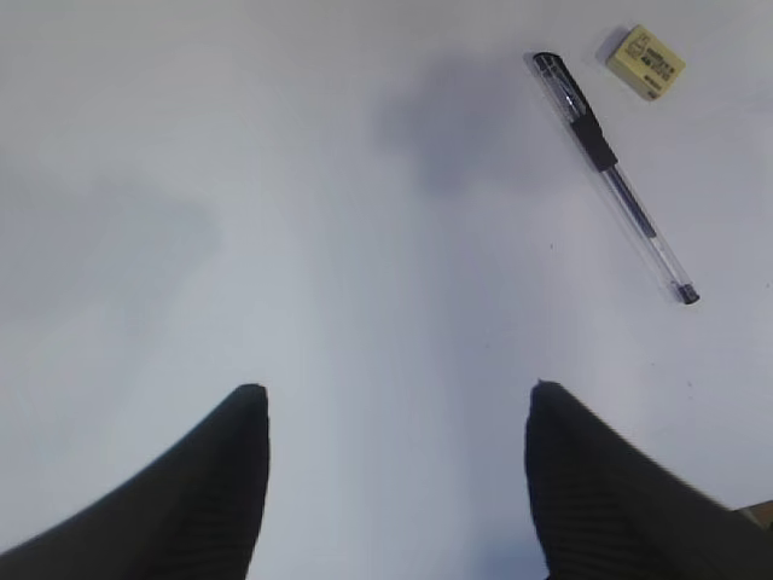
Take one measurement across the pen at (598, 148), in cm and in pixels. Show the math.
Real size ~ 15.0 cm
Edge pixels: (541, 52), (691, 303)
Apparent size = sqrt((691 - 541)**2 + (303 - 52)**2) = 292 px
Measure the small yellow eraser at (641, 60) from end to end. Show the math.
Real size ~ 3.3 cm
Edge pixels: (622, 43), (671, 86)
Apparent size = sqrt((671 - 622)**2 + (86 - 43)**2) = 65 px
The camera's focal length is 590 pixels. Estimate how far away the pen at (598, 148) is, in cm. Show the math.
Distance = focal length * real size / apparent size = 590 * 15.0 / 292 = 30.3 cm
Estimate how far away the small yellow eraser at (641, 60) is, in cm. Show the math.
Distance = focal length * real size / apparent size = 590 * 3.3 / 65 = 30.0 cm
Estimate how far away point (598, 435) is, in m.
0.094
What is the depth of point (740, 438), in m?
0.318
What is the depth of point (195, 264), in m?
0.296
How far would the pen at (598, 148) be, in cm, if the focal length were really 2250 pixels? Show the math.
Distance = focal length * real size / apparent size = 2250 * 15.0 / 292 = 115.6 cm
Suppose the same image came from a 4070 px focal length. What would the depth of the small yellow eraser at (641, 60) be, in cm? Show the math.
Distance = focal length * real size / apparent size = 4070 * 3.3 / 65 = 206.6 cm
